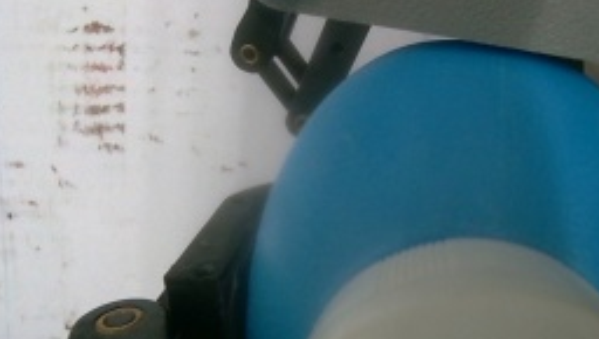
Where along the depth axis is the spot at pixel <200, 101>, counting from the camera? Tell me briefly.
Answer: 30.0cm from the camera.
how far the blue bottle near <459, 197> from the spot at pixel <200, 101>
Tell me briefly.
Answer: roughly 24.7cm
Can you tell how far the blue bottle near <459, 197> is from the camera? Tell me briefly.
Answer: Roughly 7.0cm.
Of the two, the spot at pixel <562, 132> and the spot at pixel <38, 167>, which one is farther back? Tell me briefly.
Answer: The spot at pixel <38, 167> lies farther out.
